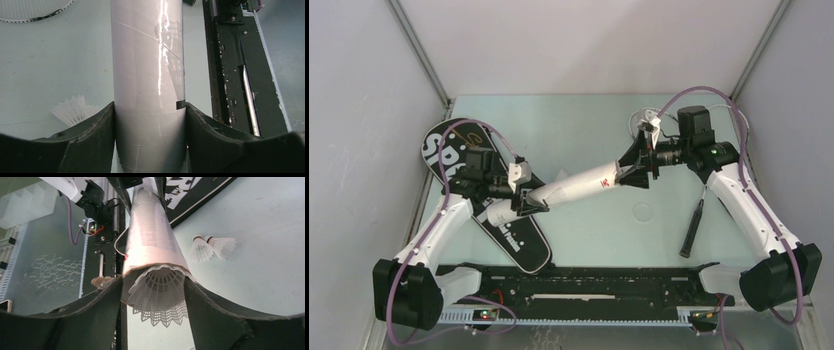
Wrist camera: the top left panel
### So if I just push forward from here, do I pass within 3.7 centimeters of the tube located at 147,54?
nope

